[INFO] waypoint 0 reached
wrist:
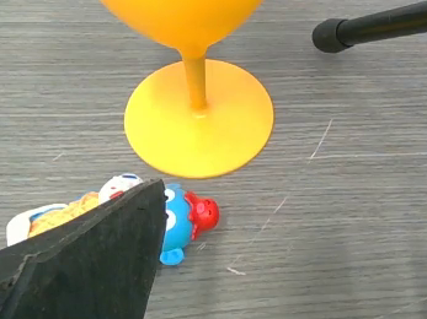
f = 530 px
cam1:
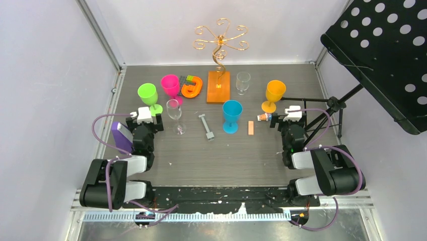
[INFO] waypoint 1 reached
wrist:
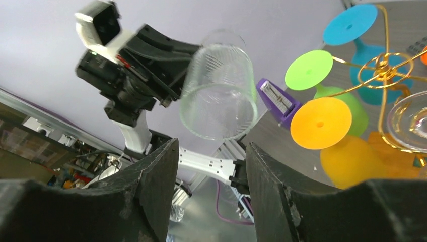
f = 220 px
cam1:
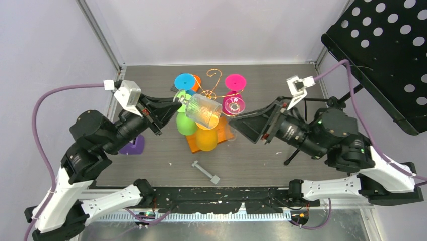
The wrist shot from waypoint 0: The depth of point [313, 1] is 0.32 m.
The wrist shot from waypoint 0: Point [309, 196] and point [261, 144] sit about 0.04 m from each other.
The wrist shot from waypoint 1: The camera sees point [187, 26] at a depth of 0.72 m.
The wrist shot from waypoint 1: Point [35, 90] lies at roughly 0.64 m from the camera.
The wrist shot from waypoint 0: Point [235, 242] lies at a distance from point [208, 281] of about 0.02 m.
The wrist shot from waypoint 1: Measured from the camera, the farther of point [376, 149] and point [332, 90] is point [376, 149].
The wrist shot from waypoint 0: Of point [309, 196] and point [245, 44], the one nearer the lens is point [309, 196].
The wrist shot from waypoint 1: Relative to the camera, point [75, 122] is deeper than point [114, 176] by 0.62 m.
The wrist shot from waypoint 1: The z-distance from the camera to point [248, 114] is 0.17 m.
